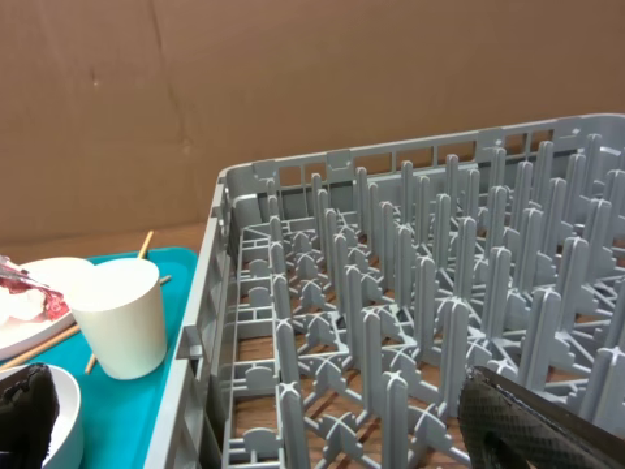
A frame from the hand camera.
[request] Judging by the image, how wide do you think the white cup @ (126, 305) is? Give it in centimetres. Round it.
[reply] 6 centimetres
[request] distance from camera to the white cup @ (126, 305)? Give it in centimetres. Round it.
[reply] 32 centimetres
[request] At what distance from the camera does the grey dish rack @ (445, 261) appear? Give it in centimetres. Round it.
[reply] 41 centimetres
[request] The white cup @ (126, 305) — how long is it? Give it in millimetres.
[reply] 101 millimetres
